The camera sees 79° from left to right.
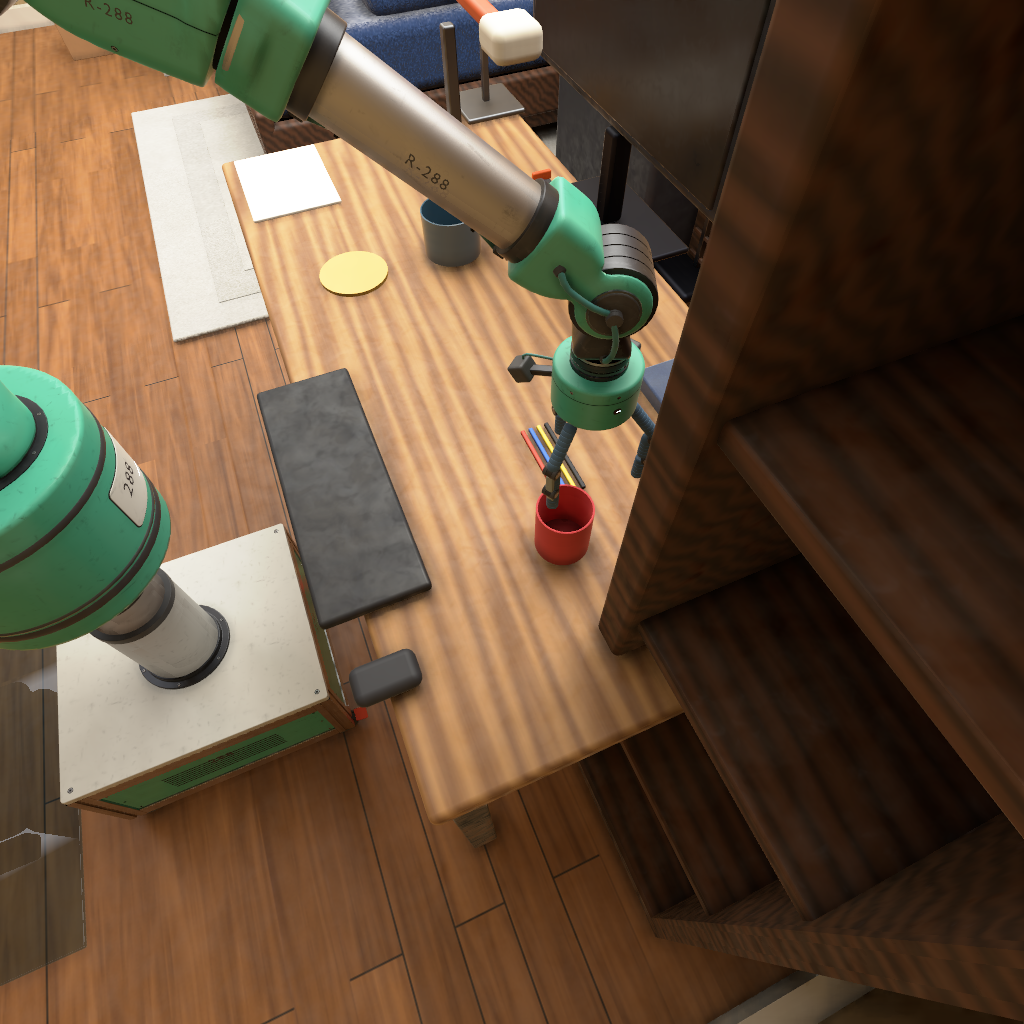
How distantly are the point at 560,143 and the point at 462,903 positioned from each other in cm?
291.7

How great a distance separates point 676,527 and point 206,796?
145.8cm

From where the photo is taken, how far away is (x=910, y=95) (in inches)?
11.70

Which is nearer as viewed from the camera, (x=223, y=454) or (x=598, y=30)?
(x=598, y=30)

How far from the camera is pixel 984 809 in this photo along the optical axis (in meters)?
0.691

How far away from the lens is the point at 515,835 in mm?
1463

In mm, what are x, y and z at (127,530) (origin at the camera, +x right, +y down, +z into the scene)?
(-574, 28, 919)

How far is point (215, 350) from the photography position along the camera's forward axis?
7.755 feet

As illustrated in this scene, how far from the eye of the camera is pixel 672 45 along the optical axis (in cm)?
103.5

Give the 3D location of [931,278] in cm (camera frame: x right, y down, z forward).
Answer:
(29.7, -16.5, 43.5)

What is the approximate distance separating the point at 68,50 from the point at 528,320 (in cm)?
429.1

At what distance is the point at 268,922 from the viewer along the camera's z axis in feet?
4.509

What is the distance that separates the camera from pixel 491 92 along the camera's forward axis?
183.7 centimetres

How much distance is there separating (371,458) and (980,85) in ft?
3.038

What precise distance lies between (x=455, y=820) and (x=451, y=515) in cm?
48.9

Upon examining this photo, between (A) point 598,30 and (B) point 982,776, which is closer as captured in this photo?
(B) point 982,776

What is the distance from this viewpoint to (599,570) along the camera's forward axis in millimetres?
991

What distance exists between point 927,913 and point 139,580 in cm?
105.2

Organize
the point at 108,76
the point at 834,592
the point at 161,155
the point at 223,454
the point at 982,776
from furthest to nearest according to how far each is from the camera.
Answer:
the point at 108,76 > the point at 161,155 > the point at 223,454 > the point at 834,592 > the point at 982,776

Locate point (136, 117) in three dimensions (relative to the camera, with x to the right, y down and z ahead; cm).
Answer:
(-201.7, -211.9, 330.5)

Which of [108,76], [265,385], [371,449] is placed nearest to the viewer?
[371,449]

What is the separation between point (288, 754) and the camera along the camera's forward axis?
1566mm
